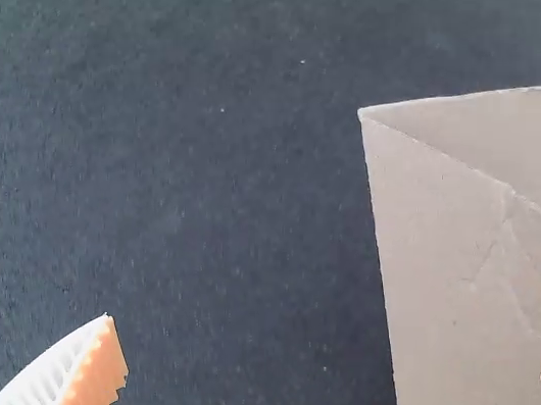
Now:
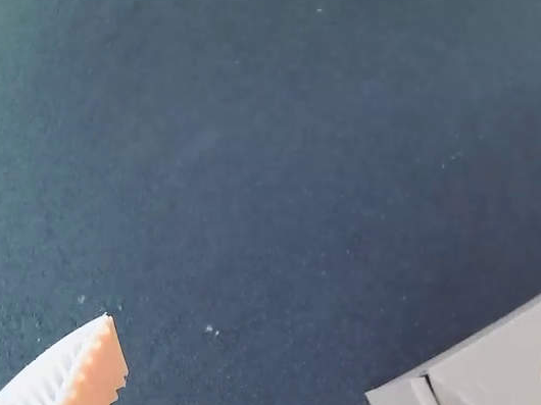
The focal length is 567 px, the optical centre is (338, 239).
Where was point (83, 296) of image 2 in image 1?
hidden
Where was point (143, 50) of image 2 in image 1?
[104, 99]
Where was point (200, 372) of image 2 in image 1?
out of view
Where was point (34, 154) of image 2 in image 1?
out of view
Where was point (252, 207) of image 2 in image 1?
[229, 305]
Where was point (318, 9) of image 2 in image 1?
[308, 58]
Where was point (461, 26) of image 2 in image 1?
[466, 84]
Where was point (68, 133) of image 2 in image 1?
[19, 199]
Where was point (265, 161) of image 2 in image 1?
[244, 250]
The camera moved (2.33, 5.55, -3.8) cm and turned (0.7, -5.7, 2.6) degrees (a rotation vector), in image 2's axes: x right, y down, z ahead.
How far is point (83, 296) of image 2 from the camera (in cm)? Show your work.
Match in image 1: hidden, so can't triangulate
Depth by eye ≈ 28.1 cm
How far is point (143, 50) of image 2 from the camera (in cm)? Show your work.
Match in image 1: (104, 99)
Lens distortion: too large to triangulate
Depth by eye ≈ 33.7 cm
